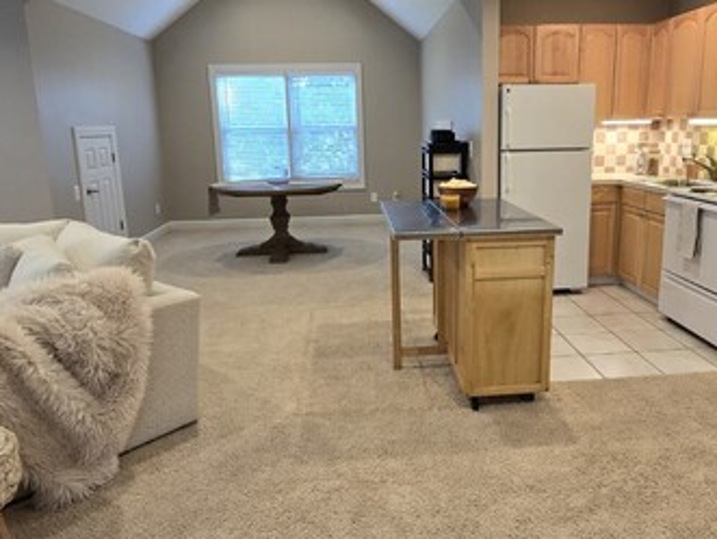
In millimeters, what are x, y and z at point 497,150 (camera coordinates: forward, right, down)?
(4204, 1090, -926)

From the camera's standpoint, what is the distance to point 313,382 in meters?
3.06

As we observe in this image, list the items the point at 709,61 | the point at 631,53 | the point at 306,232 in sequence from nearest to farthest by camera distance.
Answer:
1. the point at 709,61
2. the point at 631,53
3. the point at 306,232

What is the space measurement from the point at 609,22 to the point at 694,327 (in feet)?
9.40

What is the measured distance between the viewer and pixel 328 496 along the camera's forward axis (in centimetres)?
213

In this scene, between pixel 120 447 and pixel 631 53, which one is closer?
pixel 120 447

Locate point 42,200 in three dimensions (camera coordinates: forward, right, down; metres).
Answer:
(4.99, -2.64, -0.60)

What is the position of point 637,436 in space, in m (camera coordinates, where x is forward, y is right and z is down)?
(2.35, 1.22, 0.72)

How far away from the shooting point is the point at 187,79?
750 cm

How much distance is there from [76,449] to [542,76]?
13.3ft

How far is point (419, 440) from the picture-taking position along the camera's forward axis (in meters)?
2.44

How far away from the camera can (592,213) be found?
4457mm

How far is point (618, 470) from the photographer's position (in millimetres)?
2128

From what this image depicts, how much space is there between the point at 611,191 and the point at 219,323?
3.24 meters

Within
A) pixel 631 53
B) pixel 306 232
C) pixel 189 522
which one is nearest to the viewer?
pixel 189 522

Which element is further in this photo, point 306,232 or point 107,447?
point 306,232

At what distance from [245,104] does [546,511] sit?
6.82 meters

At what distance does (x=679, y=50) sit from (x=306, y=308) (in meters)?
3.45

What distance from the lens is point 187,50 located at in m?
7.42

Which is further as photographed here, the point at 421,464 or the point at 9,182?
the point at 9,182

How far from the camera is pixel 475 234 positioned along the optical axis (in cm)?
245

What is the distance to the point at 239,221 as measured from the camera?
7.92 m

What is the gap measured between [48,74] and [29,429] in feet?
13.1
